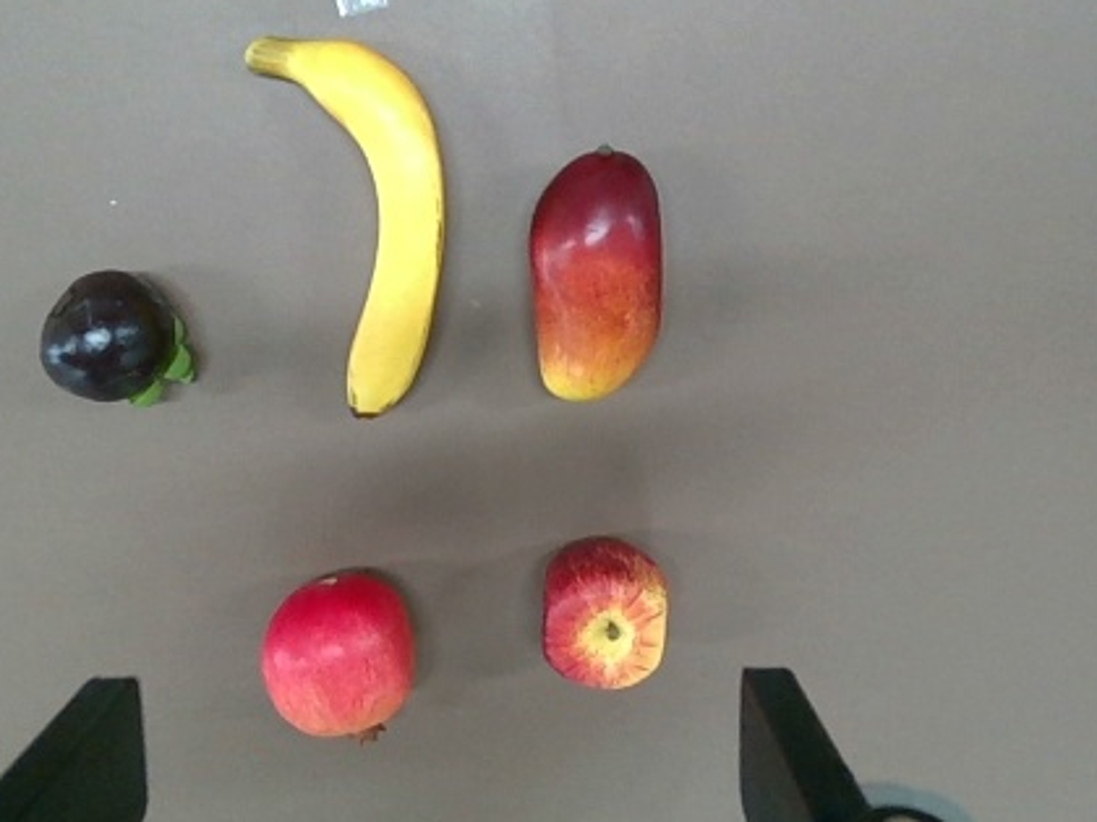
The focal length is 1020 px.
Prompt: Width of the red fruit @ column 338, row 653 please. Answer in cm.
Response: 7.4

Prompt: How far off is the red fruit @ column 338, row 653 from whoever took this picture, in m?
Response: 0.486

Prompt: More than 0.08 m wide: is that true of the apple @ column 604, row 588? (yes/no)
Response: no

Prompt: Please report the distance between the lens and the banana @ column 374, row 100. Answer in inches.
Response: 18.4

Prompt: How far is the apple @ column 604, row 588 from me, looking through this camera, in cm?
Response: 49.2

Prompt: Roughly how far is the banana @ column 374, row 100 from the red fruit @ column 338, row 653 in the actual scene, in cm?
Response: 26.4

